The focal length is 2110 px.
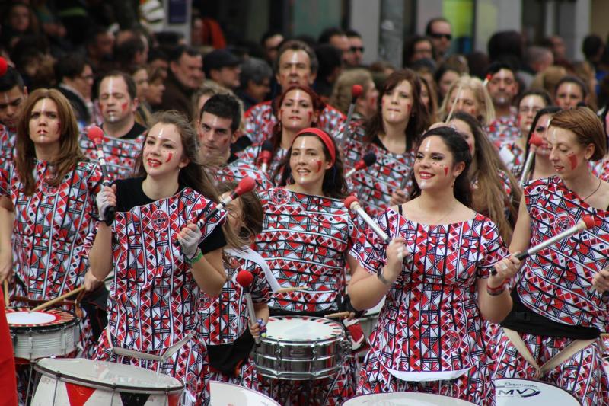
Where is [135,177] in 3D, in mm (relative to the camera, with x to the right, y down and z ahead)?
(-861, -132, 10781)

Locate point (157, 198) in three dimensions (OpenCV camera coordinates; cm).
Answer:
(-69, -2, 987)

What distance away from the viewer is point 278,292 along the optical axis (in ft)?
37.4

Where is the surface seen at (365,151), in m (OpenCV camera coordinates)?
(0.45, -0.38, 15.64)

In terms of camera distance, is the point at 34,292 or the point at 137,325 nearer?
the point at 137,325

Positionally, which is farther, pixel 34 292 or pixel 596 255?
pixel 34 292

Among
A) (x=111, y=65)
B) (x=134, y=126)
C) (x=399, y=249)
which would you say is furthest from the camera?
(x=111, y=65)

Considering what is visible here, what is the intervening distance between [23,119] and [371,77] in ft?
26.8

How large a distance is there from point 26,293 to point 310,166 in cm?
183

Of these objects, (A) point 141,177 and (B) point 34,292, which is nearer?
(A) point 141,177

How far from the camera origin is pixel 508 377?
10641mm

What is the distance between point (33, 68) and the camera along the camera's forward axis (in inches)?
760

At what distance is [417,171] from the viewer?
983 cm

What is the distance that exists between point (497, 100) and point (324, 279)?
864 centimetres

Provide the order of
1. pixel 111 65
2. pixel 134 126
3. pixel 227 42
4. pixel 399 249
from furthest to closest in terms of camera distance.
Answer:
pixel 227 42 > pixel 111 65 > pixel 134 126 > pixel 399 249

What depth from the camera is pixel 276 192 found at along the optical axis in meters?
12.6

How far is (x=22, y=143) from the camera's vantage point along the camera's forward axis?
12.6m

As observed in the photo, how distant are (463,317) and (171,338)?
1.35 metres

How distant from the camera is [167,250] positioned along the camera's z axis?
9.66 meters

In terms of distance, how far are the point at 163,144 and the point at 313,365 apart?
5.62 feet

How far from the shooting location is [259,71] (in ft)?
68.0

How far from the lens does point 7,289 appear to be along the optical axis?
474 inches

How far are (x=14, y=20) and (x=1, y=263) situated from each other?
9.78m
